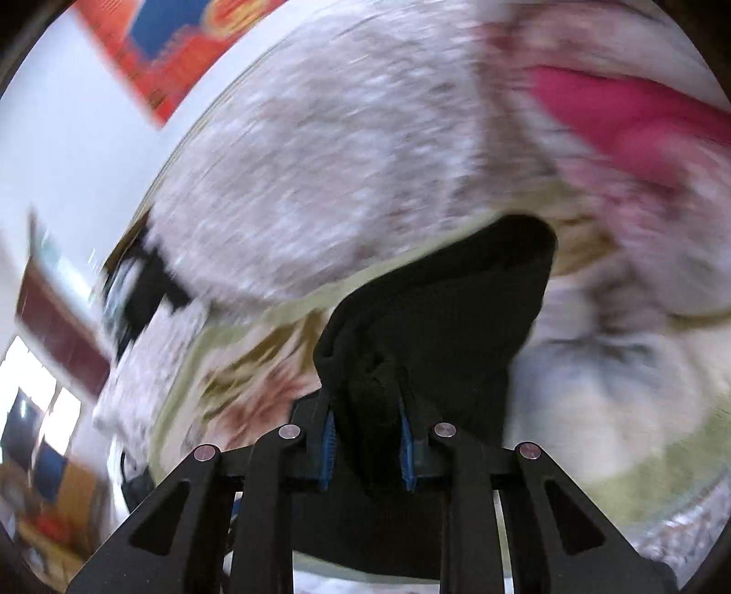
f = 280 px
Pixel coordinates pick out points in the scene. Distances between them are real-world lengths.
Q1. Please compute the straight-line distance between pixel (331, 181) and pixel (133, 215). Roughly is fine. Spell it out.
A1. Thirty-six inches.

Q2. What's the z-distance of pixel (552, 427) from the camera? Roughly is fine. Spell it out.
A2. Six inches.

Q3. Verify: pixel (395, 131) has smaller depth from the camera than pixel (331, 181).
A3. Yes.

Q4. Could you tell me how far apart pixel (290, 457) and pixel (377, 133) really are? Roughly is fine. Spell it out.
A4. Eighteen inches.

Q5. Estimate, in the real 3D scene, the distance from pixel (552, 427) to pixel (472, 451). Roughly is fine. Spell it out.
A5. Six inches.

Q6. Pixel (290, 457) further away than pixel (377, 133)?
A6. No.

Q7. Say the depth of pixel (133, 215). Roughly is fine. Spell it out.
A7. Thirty-one inches.

